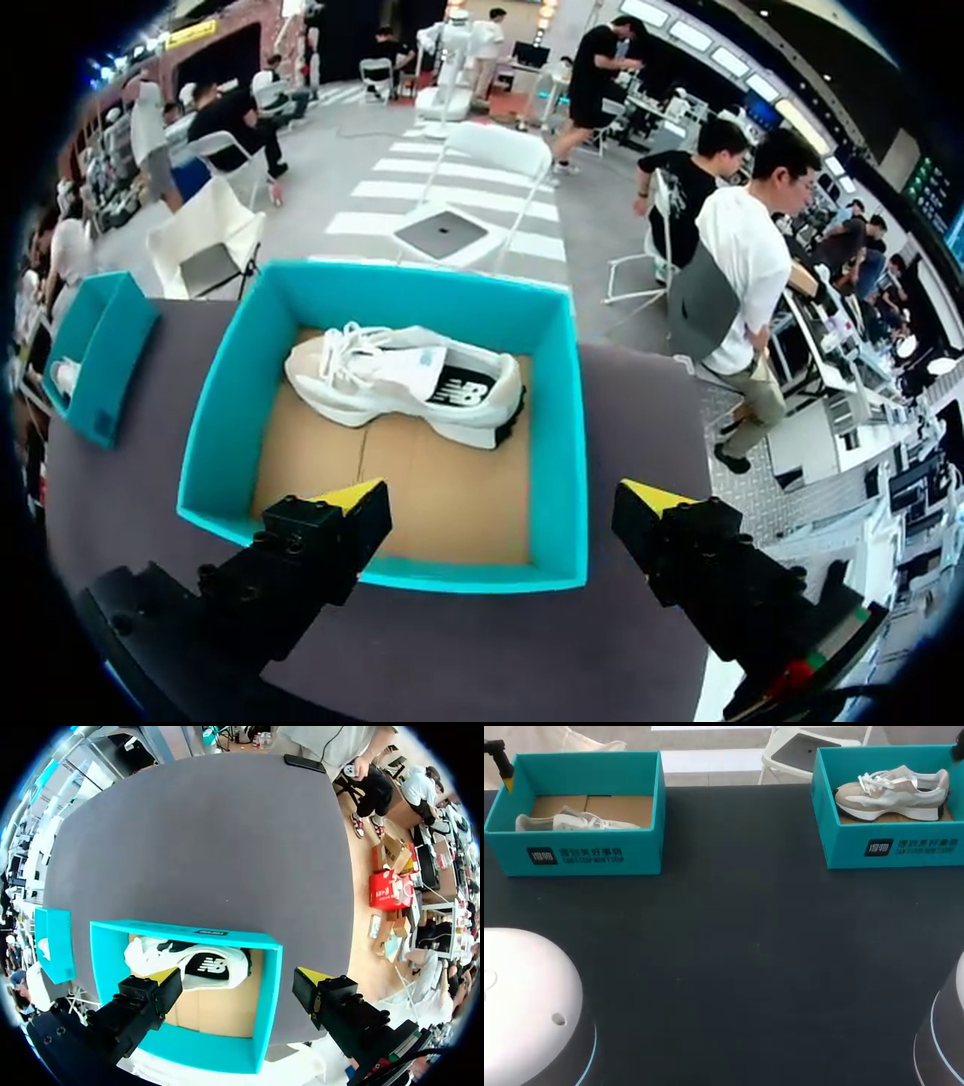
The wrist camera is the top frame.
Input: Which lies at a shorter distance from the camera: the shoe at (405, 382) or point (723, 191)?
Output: the shoe at (405, 382)
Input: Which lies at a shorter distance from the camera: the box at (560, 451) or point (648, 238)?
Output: the box at (560, 451)
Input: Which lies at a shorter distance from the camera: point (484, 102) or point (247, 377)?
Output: point (247, 377)
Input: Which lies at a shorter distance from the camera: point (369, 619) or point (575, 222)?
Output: point (369, 619)
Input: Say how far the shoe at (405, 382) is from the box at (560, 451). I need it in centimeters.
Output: 16.3 centimetres
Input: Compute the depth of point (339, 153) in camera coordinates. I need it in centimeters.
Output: 211.3 centimetres
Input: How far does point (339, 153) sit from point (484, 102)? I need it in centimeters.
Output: 246.9 centimetres
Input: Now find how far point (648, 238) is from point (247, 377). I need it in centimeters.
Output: 181.4 centimetres
